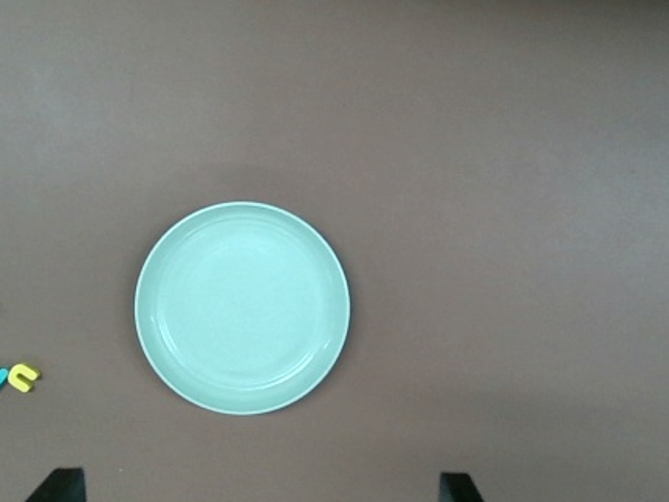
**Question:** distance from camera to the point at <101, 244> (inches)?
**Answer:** 22

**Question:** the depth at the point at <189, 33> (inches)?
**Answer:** 22

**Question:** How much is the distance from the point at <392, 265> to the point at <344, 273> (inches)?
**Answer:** 2

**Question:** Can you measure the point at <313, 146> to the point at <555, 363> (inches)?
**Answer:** 13

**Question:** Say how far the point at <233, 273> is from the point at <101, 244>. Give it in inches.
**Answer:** 5

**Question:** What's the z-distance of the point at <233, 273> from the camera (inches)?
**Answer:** 22

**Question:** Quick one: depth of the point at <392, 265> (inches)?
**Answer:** 23

